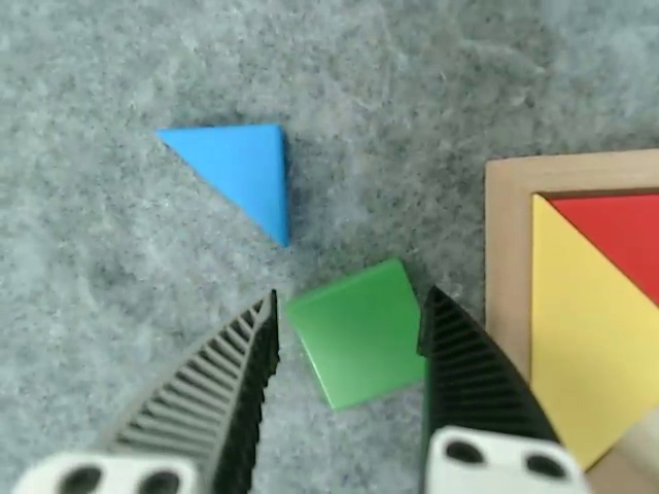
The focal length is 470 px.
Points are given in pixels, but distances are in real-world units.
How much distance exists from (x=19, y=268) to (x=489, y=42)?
0.136 m

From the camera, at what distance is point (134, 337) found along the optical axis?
0.456 feet

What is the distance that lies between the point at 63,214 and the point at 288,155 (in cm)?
6.3

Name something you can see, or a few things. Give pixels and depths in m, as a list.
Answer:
- light blue triangle (242, 170): 0.117 m
- yellow triangle (587, 341): 0.118 m
- square wooden tray (505, 258): 0.115 m
- red triangle (618, 232): 0.111 m
- green square (362, 345): 0.123 m
- grey felt (104, 62): 0.119 m

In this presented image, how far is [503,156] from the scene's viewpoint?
118 mm

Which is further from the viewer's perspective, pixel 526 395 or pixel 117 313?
pixel 117 313

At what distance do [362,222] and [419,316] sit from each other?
0.094ft

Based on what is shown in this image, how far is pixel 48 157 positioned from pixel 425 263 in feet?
0.342

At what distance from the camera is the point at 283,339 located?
135mm

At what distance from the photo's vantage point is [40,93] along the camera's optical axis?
0.398 feet

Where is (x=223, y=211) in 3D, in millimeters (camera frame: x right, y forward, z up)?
(-27, 128, 9)

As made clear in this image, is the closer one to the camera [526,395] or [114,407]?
[526,395]

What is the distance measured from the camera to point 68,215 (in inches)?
5.01

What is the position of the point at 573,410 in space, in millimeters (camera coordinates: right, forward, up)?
(65, 123, -43)

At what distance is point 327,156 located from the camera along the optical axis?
0.119 m

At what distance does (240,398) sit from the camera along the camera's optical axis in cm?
9.0

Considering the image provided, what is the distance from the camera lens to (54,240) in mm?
129
